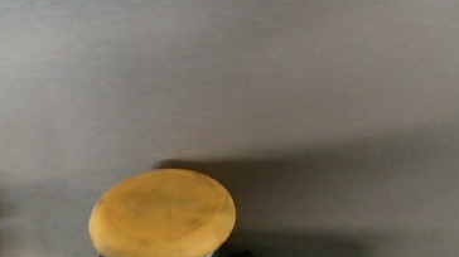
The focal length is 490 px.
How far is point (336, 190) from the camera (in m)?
0.136
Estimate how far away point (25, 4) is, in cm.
13.8
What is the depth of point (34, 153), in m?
0.161
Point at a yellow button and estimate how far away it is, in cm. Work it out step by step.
Position in the image: (159, 221)
Edges: (90, 221), (233, 221)
Span in the image = 233 - 90 = 143 px
True span ≈ 3.6 cm
Depth = focal length × true span / span in the image = 490 × 3.6 / 143 = 12.3 cm
